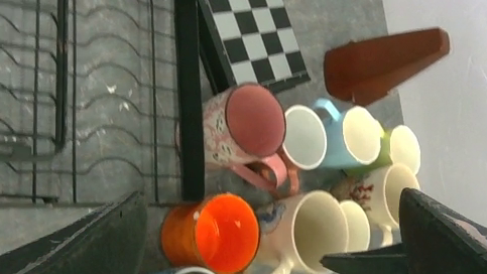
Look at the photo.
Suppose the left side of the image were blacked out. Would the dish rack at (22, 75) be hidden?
Yes

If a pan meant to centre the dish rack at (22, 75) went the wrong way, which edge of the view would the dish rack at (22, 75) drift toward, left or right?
Left

